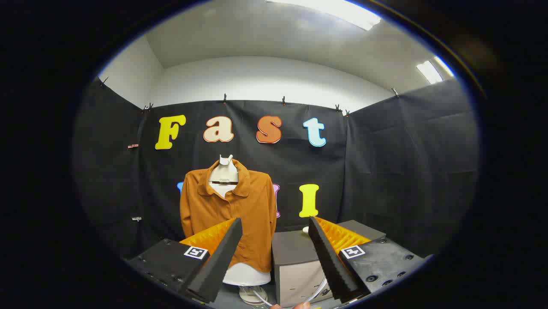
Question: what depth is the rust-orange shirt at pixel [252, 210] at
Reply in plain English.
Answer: Around 549 millimeters.

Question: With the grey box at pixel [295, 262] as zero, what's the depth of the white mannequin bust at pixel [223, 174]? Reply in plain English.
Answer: 188 millimeters farther.

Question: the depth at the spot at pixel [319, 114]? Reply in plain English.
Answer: Maybe 1157 millimeters.

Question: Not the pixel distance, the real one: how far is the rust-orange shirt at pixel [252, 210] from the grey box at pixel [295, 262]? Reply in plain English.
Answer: They're about 304 millimeters apart.

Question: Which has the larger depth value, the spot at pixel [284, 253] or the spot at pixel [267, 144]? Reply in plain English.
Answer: The spot at pixel [267, 144] is deeper.

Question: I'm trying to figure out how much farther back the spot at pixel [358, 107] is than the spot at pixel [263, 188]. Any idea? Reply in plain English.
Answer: About 864 millimeters further away.

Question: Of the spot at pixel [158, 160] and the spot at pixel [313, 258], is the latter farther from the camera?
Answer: No

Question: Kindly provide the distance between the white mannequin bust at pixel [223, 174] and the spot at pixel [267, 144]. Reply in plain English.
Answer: Around 528 millimeters.

